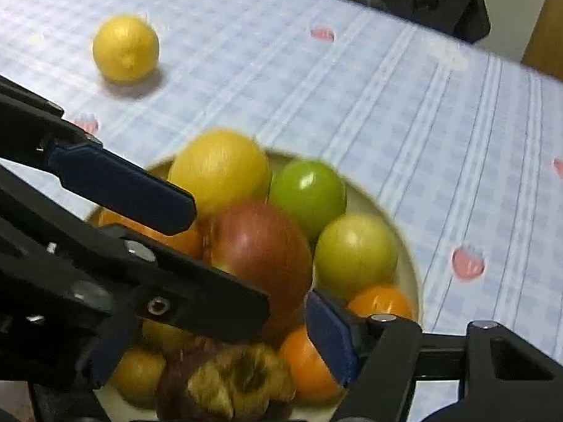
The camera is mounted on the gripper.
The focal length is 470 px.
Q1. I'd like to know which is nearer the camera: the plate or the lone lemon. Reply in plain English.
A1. Should be the plate.

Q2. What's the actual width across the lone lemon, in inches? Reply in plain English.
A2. Just about 2.0 in.

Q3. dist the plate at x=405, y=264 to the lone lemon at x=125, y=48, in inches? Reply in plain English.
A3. ~9.3 in

